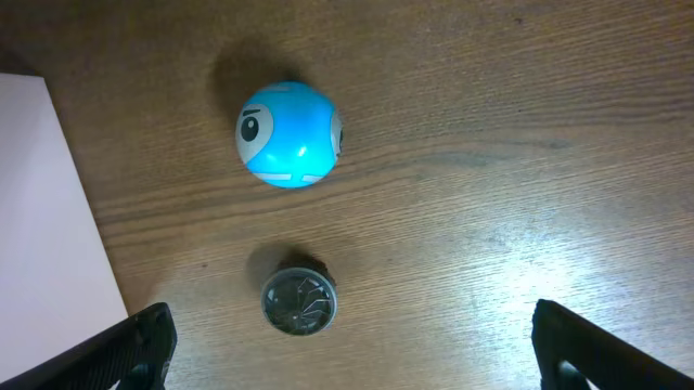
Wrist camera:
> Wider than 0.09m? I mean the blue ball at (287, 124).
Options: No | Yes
No
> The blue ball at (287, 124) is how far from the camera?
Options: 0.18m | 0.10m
0.18m
